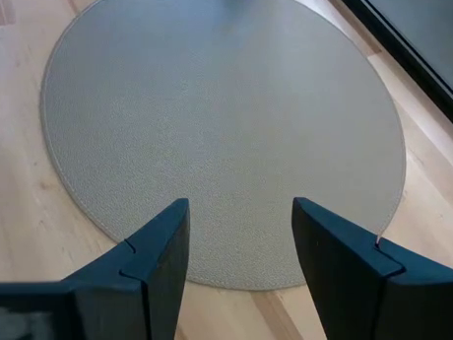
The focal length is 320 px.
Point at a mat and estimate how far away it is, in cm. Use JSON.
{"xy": [220, 123], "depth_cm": 31.0}
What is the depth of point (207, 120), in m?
0.308
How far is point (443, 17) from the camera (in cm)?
211.4
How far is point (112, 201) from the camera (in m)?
0.253
